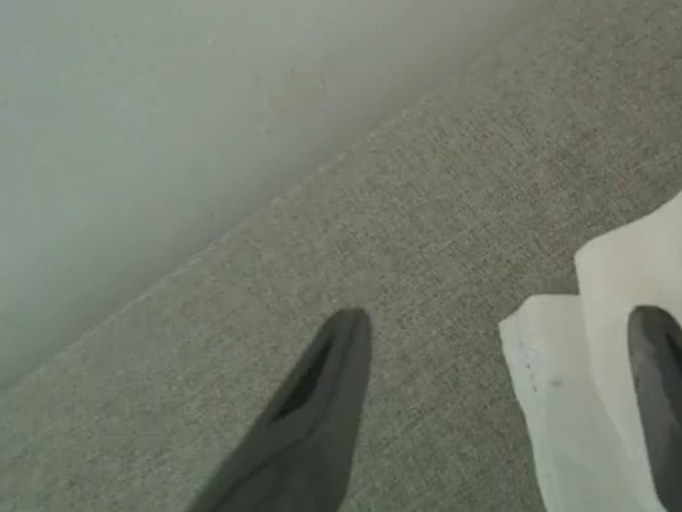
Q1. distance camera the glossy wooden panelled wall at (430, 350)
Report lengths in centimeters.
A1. I'd need a view that shows the glossy wooden panelled wall, and this one doesn't.

Q2. Taking depth into account, what's the distance between the surface at (268, 321) and the surface at (85, 389)? Report lengths in centimeters.
A2. Just about 6.1 cm.

Q3. The pale wall at (4, 34) — depth? Report lengths in centimeters.
A3. Estimated at 20.6 cm.

